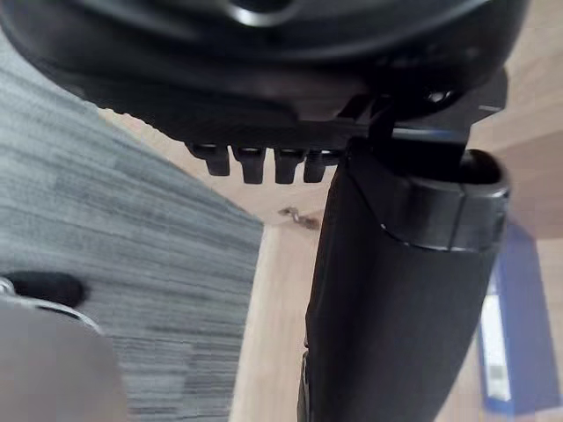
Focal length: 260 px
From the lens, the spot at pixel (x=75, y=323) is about 13.5 cm away.
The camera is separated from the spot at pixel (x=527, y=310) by 40.7 cm.
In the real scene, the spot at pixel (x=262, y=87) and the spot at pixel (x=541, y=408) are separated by 58.3 cm, point to point.
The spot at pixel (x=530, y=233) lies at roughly 50.2 cm from the camera.
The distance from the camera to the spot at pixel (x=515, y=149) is 31.1 cm.
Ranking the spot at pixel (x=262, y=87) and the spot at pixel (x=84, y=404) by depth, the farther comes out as the spot at pixel (x=84, y=404).
